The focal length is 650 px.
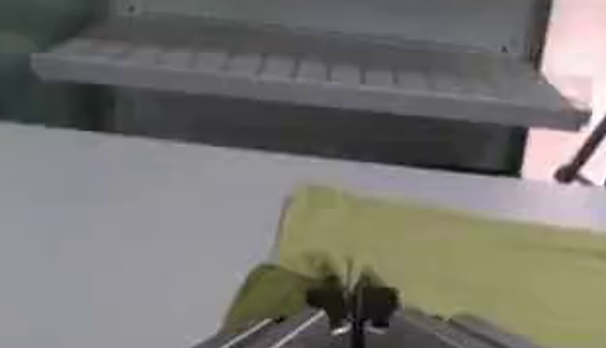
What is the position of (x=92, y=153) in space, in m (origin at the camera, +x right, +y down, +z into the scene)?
(-0.173, -0.017, 0.536)

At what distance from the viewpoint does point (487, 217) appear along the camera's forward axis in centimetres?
48.8

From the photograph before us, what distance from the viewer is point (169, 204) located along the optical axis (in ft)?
1.52

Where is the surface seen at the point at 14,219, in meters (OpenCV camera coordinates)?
(-0.187, 0.030, 0.423)

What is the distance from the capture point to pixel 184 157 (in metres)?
0.54

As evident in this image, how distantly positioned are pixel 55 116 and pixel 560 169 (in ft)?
3.54

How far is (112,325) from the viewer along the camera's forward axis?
0.34 metres

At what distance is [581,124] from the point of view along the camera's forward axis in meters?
1.03

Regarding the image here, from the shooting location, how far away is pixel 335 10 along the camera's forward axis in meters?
1.33

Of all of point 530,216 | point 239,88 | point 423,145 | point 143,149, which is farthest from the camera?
point 423,145

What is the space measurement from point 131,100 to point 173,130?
0.11m

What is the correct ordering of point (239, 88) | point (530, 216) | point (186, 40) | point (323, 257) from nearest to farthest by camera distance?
point (323, 257)
point (530, 216)
point (239, 88)
point (186, 40)

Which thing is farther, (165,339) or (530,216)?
(530,216)

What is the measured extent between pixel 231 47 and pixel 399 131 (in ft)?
1.39

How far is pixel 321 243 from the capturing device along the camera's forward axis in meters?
0.43

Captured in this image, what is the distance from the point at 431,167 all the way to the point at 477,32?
307 millimetres

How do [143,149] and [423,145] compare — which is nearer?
[143,149]

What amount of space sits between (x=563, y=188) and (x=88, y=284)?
1.312 ft

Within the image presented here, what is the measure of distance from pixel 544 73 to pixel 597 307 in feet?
3.08

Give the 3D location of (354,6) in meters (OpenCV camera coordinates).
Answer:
(0.109, -0.349, 1.331)

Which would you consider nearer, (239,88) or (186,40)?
(239,88)

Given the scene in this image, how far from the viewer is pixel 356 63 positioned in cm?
117.2

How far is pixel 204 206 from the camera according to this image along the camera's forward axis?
46.8 centimetres
